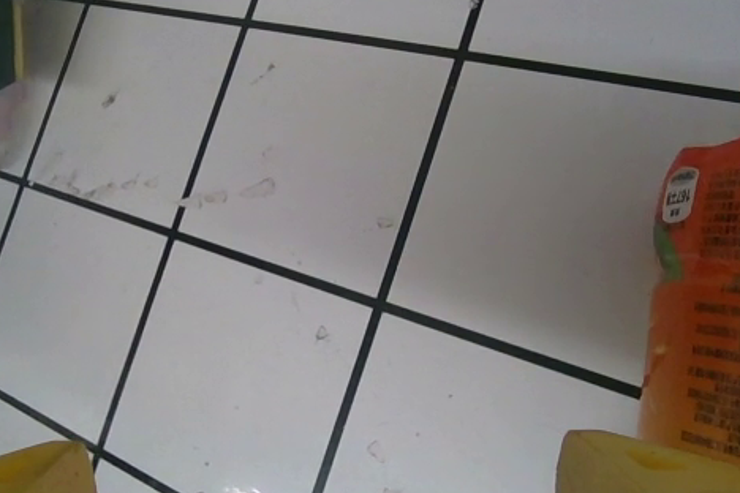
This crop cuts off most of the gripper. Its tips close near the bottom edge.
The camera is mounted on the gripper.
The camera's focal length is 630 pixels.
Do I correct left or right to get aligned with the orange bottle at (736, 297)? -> right
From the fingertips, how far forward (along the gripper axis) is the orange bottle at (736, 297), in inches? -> Around 2.1 in forward.
